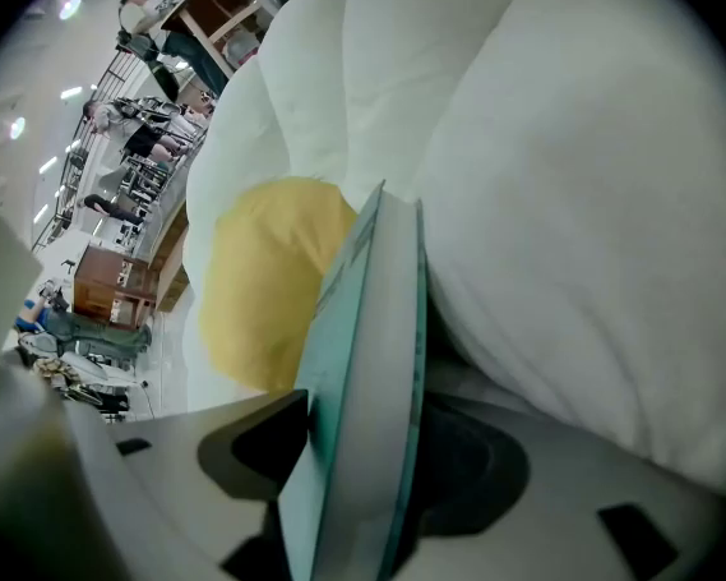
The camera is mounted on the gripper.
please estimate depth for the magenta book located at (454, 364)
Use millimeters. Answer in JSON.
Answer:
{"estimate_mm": null}
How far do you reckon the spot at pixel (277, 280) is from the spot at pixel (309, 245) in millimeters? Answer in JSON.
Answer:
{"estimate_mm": 66}
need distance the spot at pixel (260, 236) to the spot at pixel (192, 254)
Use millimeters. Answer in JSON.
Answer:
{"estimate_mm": 290}
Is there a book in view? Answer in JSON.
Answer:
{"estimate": true}
